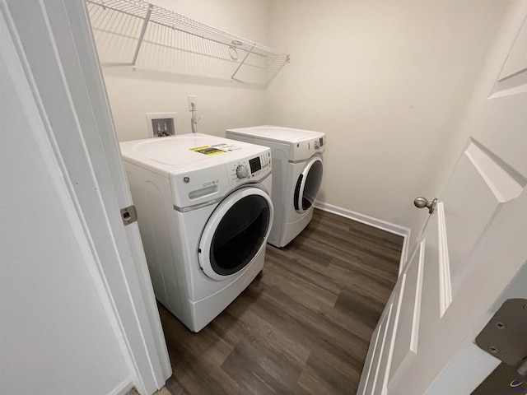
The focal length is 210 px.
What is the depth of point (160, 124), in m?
1.441
